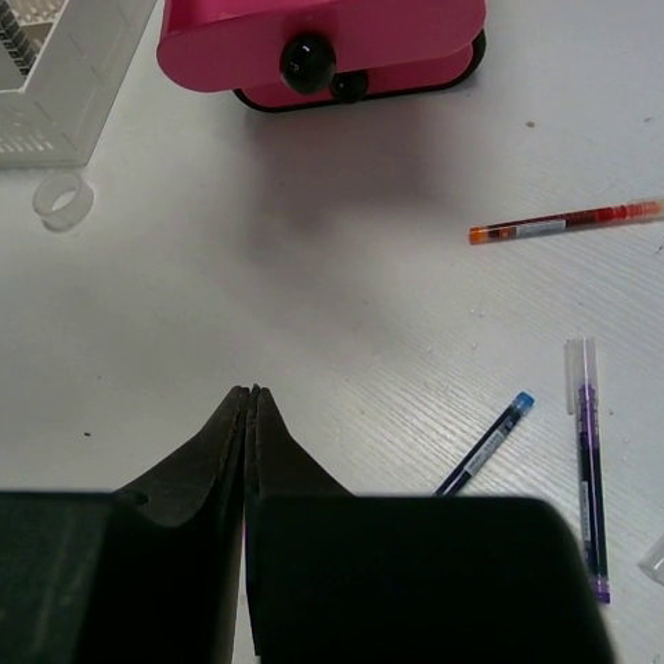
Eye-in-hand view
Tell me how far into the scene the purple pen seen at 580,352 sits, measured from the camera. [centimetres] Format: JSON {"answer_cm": 31.6}
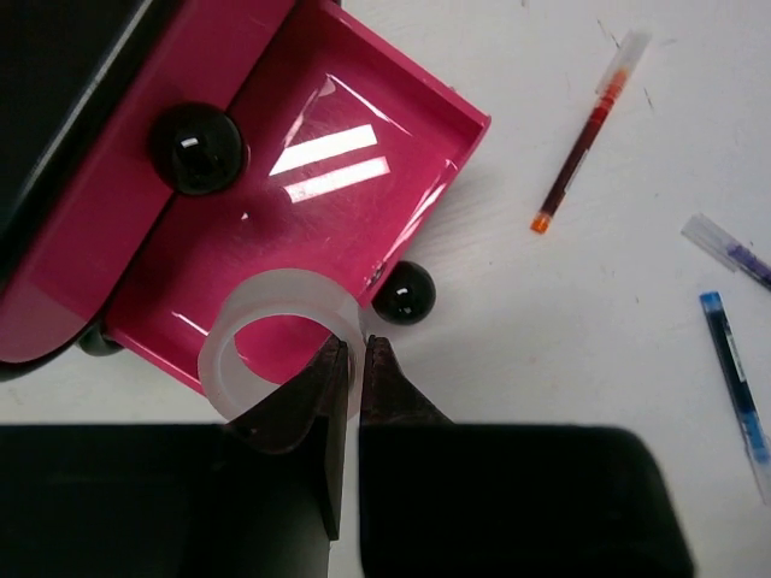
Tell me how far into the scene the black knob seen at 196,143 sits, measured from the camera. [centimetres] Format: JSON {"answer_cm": 14.5}
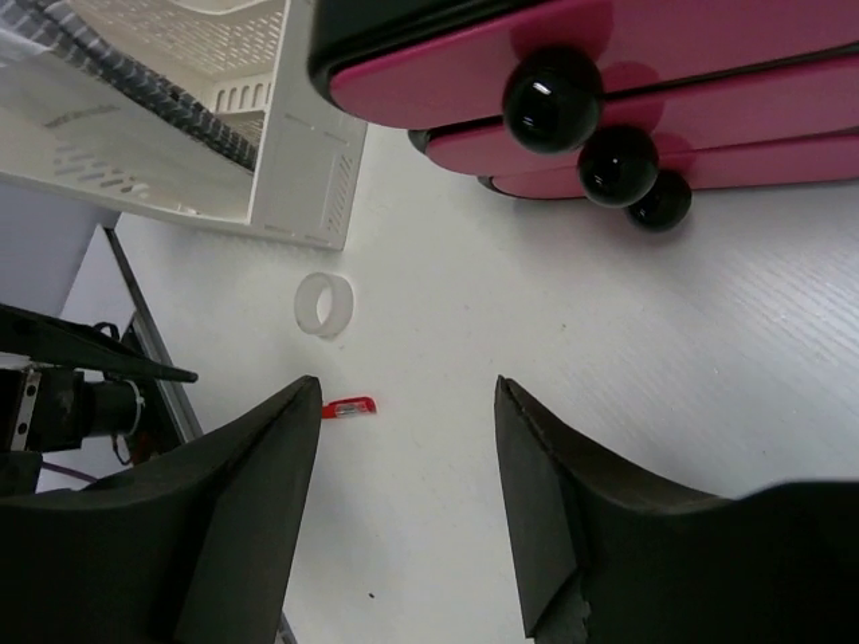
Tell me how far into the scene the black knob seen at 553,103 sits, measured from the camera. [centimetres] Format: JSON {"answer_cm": 14.9}
